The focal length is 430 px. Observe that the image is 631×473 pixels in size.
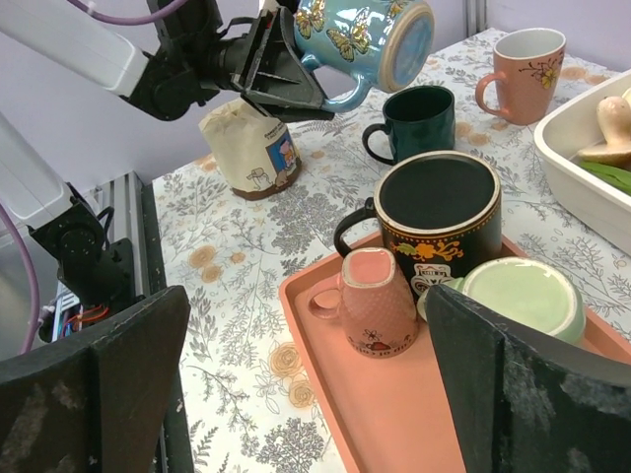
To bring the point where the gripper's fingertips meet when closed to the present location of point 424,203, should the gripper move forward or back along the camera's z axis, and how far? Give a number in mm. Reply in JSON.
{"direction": "forward", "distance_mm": 200}

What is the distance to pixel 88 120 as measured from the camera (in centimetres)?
72.4

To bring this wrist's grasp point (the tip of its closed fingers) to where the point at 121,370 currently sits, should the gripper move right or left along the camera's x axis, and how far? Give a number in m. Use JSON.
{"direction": "left", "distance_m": 0.041}

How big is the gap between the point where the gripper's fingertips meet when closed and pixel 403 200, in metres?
0.23

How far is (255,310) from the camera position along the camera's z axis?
1.586 feet

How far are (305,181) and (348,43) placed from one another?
0.26 metres

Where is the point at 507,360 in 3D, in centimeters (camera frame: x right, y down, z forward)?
(4.0, 2.6, 8.9)

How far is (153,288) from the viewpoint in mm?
560

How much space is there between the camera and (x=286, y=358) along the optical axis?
1.411 ft

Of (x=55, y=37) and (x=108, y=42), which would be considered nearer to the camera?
(x=55, y=37)

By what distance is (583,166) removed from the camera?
45.7 cm

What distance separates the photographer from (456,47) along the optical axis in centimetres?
80.1

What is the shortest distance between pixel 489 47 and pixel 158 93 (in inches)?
23.72

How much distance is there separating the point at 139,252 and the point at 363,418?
41.4 centimetres

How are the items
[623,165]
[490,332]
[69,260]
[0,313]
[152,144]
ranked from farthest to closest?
[152,144] > [0,313] > [69,260] > [623,165] > [490,332]

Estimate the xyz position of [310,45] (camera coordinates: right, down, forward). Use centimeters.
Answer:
(-0.6, -19.0, 42.5)

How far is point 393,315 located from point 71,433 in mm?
295

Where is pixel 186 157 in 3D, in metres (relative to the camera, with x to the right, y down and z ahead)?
(-0.249, -0.154, 0.823)

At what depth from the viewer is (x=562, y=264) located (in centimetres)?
42.1

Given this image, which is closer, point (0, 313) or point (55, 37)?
point (55, 37)

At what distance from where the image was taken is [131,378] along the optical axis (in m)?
0.10

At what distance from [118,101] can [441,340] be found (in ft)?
2.45

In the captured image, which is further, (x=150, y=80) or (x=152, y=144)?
(x=152, y=144)

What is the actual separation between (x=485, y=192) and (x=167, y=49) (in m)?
0.36

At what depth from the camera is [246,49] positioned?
0.44 metres

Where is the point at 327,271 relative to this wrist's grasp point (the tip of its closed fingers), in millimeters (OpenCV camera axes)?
(16, 18, 311)

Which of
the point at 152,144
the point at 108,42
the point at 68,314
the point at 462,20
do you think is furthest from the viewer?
the point at 462,20
